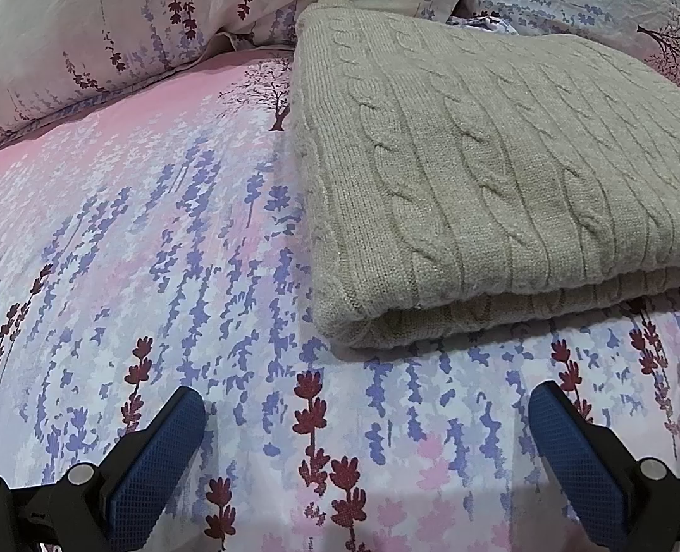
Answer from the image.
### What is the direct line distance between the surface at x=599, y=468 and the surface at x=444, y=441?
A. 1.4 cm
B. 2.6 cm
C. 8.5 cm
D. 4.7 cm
D.

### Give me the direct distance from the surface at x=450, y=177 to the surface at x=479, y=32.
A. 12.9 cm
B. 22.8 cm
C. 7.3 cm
A.

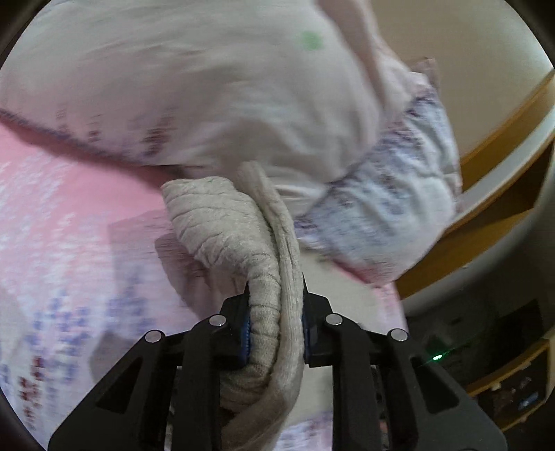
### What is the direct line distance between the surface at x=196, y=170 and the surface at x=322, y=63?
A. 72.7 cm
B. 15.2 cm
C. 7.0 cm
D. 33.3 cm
B.

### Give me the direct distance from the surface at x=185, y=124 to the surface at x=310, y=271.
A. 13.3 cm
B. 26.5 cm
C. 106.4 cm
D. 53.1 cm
B.

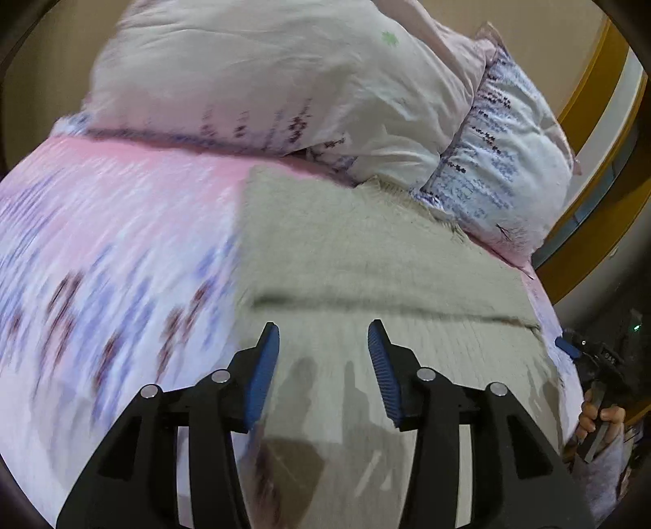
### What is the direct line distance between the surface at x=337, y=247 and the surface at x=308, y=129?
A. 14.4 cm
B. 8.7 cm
A.

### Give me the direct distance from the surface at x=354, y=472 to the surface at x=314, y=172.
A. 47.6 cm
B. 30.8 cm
B.

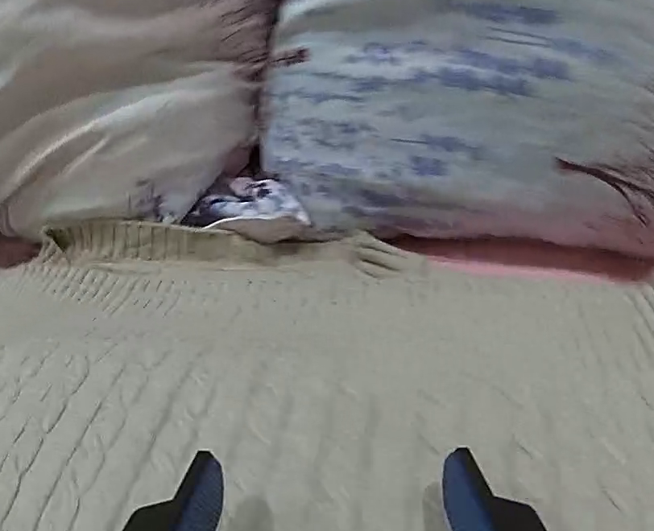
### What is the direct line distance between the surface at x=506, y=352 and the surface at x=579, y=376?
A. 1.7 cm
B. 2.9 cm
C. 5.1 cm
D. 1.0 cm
B.

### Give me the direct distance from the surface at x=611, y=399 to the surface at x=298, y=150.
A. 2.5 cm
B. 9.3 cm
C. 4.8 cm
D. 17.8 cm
D.

